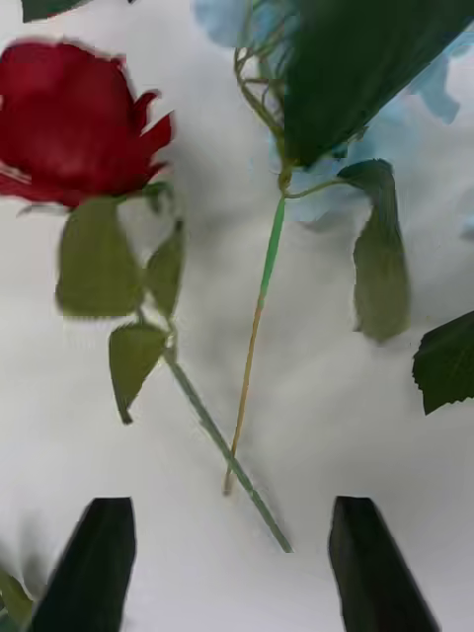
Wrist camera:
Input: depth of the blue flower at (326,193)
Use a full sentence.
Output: The camera is separated from the blue flower at (326,193) by 23.4 centimetres.
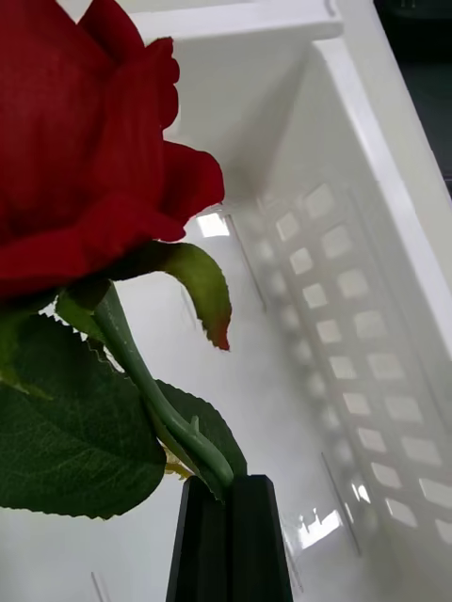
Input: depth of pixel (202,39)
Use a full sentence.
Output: The camera is separated from pixel (202,39) by 15.3 centimetres.
